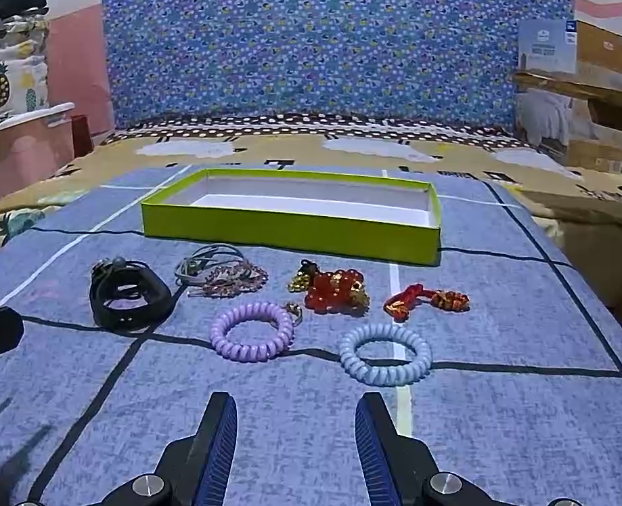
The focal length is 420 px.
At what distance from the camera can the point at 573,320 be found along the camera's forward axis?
265 millimetres

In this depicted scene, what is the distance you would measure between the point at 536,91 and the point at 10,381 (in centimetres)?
166.5

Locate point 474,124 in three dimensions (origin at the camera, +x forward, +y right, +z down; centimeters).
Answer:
(156.5, 66.6, -53.9)

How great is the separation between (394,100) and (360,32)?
0.996 ft

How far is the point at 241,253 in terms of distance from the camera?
33.1cm

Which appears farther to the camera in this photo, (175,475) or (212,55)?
(212,55)

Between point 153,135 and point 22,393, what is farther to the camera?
point 153,135

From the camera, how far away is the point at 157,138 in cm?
132.0

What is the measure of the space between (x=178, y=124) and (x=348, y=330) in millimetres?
1449

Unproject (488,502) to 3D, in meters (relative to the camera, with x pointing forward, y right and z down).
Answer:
(0.065, 0.036, 0.047)

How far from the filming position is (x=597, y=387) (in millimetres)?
199

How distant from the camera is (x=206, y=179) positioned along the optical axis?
1.668 ft

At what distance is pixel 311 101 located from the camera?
5.133ft

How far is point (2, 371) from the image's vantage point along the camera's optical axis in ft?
0.652

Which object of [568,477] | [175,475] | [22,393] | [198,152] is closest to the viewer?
[175,475]

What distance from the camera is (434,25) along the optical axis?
140.8 centimetres

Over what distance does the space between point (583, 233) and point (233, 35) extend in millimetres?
1382

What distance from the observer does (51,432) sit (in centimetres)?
16.2

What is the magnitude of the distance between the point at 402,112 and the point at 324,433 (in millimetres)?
1573

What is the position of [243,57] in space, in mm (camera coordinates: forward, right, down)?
(1495, -251, -770)

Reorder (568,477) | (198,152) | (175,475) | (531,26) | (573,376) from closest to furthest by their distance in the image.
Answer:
(175,475) < (568,477) < (573,376) < (198,152) < (531,26)

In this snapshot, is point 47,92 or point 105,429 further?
point 47,92

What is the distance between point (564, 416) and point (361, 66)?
1547mm
